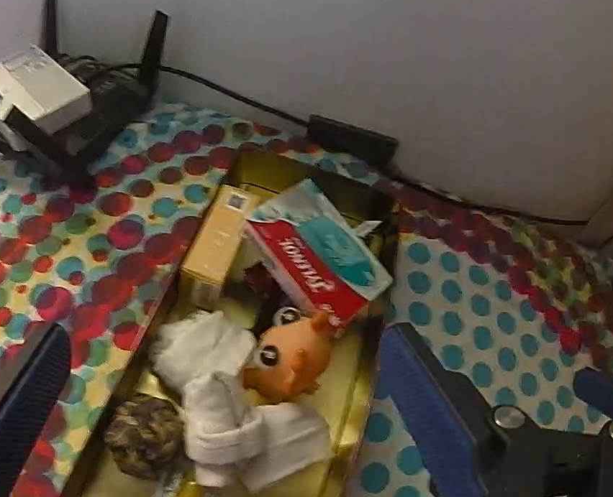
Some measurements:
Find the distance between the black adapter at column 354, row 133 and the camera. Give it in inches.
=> 18.3 in
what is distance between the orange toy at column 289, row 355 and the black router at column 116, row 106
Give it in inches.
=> 12.2 in
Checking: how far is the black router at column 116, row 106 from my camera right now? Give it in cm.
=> 40.1 cm
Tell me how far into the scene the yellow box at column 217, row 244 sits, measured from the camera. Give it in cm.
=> 31.2 cm
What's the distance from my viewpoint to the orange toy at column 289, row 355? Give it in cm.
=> 26.2 cm
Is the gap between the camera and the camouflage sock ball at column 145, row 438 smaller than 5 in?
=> no
